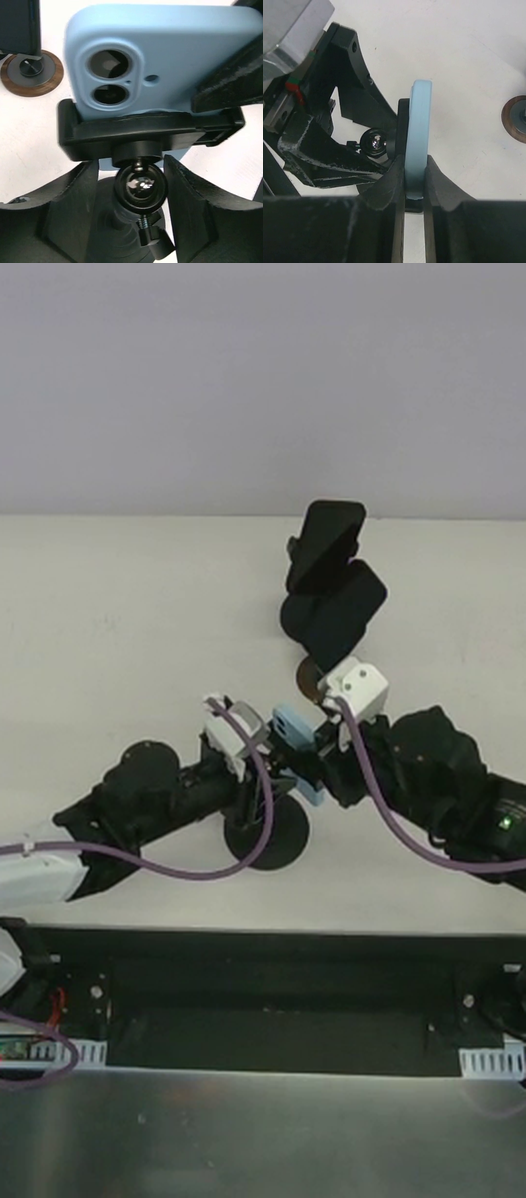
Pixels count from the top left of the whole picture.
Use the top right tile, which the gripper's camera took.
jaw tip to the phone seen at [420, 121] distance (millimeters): 38
